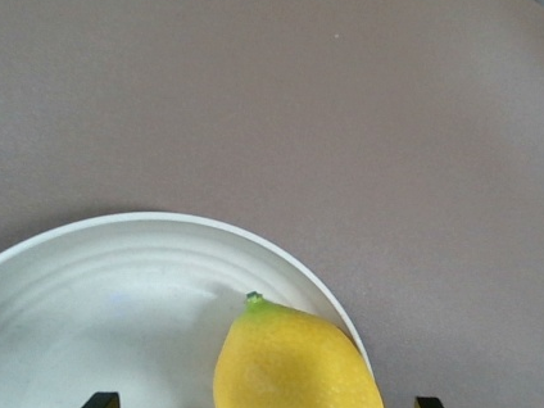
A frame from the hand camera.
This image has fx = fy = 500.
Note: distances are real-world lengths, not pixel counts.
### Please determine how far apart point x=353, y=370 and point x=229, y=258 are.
69 mm

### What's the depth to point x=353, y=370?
184 mm

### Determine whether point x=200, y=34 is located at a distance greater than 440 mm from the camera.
nope

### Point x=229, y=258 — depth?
212 mm

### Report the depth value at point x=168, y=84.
227 mm

